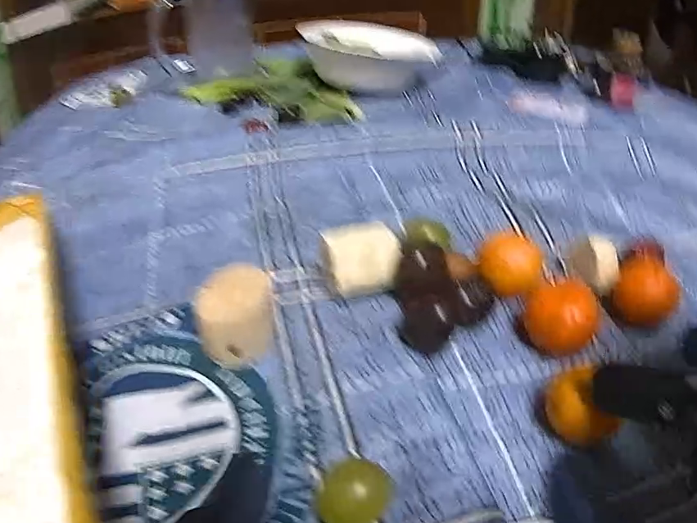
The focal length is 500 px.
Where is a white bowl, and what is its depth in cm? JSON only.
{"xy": [366, 58], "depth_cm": 43.7}
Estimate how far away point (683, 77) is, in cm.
297.3
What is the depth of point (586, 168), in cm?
38.1
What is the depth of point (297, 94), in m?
0.463
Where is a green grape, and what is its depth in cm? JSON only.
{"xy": [352, 494], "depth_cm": 15.5}
